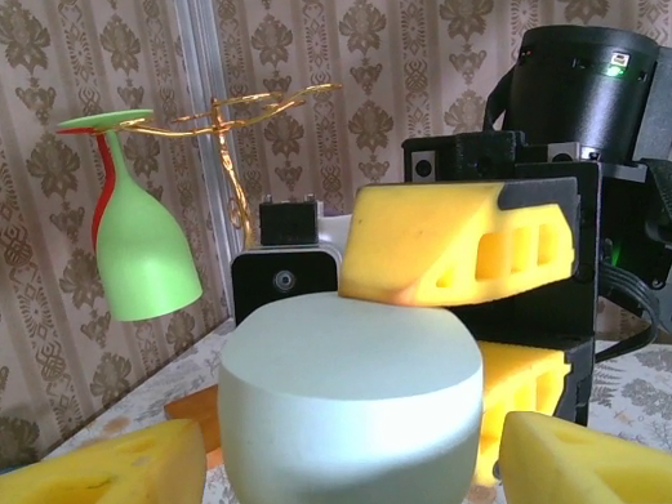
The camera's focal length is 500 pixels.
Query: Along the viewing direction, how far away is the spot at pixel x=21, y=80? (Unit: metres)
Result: approx. 0.531 metres
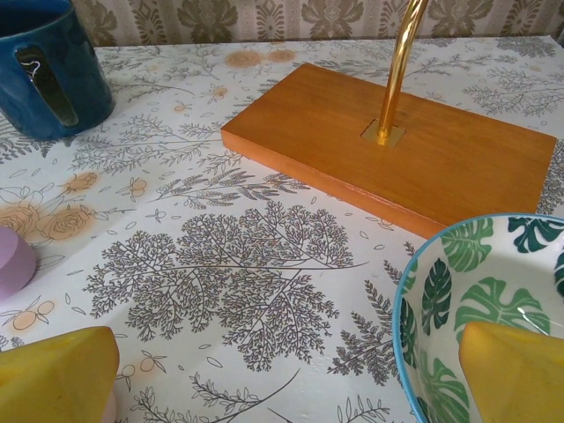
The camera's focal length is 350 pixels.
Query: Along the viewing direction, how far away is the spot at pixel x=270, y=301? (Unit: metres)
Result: approx. 0.187 metres
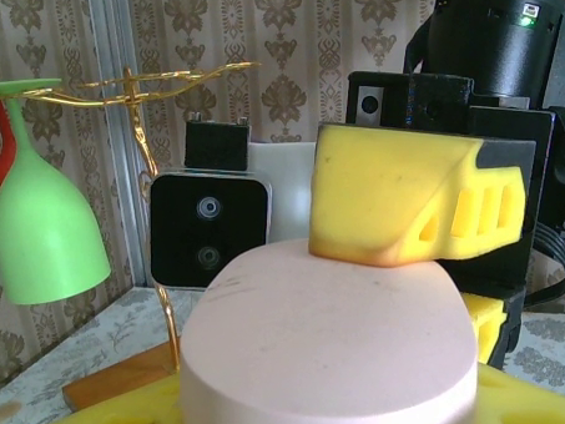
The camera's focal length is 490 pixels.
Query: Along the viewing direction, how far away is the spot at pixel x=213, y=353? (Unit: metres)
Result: approx. 0.058 metres
